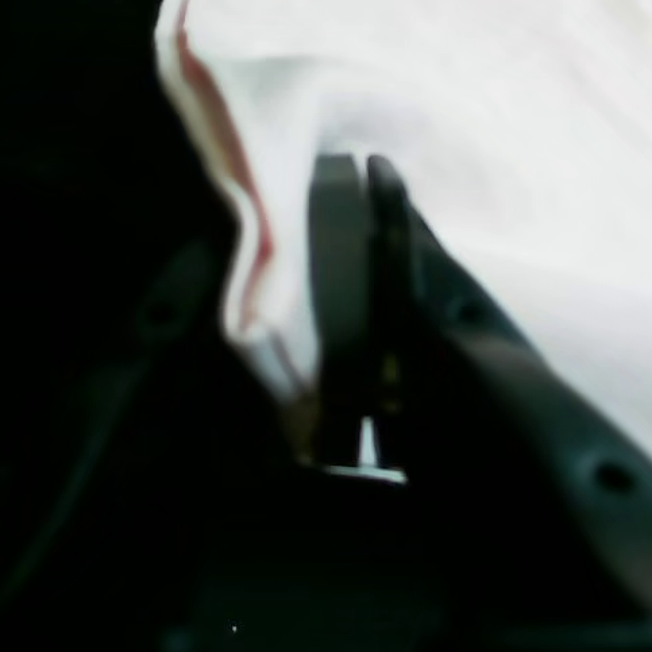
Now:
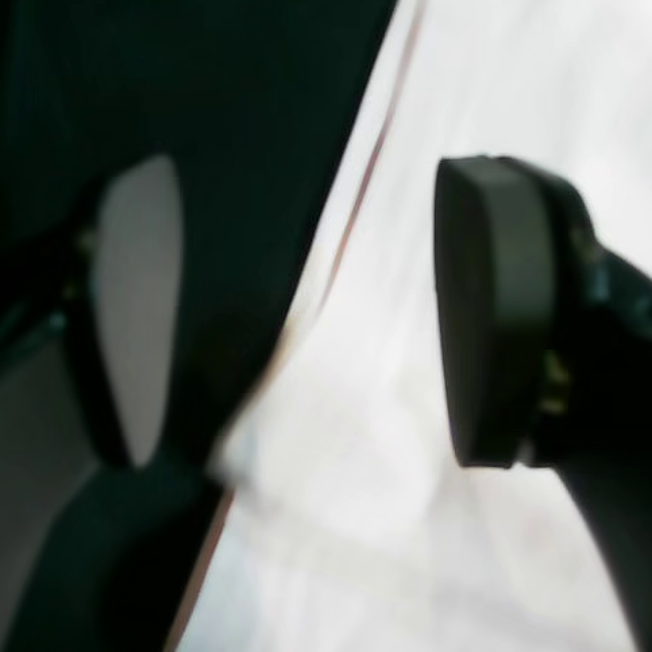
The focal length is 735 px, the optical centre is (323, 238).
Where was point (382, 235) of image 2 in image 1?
out of view
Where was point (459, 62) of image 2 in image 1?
out of view
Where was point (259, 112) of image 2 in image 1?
out of view
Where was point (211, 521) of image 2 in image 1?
[156, 78]
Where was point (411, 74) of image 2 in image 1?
out of view
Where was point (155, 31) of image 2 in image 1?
out of view
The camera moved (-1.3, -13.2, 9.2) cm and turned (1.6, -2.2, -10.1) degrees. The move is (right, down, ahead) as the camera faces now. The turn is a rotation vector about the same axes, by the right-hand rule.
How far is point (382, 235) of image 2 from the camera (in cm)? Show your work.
Match in image 1: out of view, so can't triangulate
Depth by eye: about 21.9 cm
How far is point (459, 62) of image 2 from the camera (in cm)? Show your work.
Match in image 1: out of view, so can't triangulate
Depth by eye: about 24.5 cm
